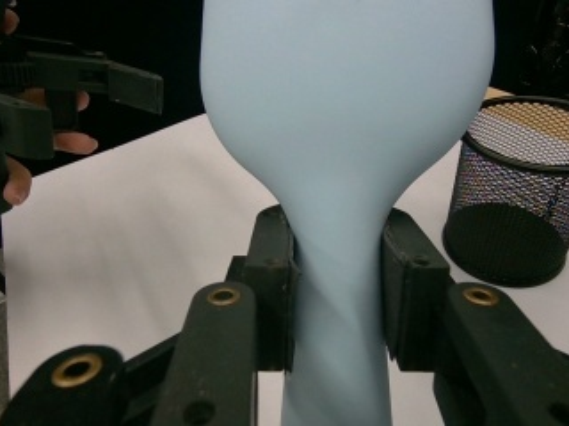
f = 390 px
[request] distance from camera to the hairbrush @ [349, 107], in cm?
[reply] 6.9
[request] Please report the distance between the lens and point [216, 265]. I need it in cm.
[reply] 30.7
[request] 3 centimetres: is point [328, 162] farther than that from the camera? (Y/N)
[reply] Y
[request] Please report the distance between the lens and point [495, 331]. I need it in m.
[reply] 0.059
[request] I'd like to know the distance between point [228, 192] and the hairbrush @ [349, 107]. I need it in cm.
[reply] 31.7
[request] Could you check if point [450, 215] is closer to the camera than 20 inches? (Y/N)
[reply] Y
